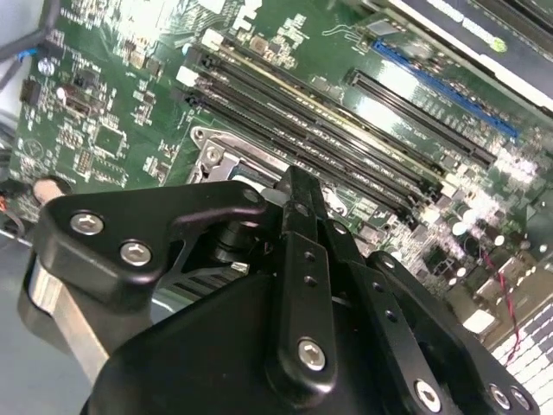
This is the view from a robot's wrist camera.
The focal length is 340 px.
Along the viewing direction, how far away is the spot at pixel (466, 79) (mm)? Roughly 123mm.
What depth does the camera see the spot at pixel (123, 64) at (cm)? Roughly 18.3cm.
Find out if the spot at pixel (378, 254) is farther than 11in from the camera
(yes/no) No.
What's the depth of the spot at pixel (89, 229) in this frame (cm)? Roughly 7.0cm.
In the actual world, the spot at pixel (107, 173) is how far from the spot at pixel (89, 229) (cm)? Roughly 15.7cm.
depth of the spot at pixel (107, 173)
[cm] Roughly 21.0cm.
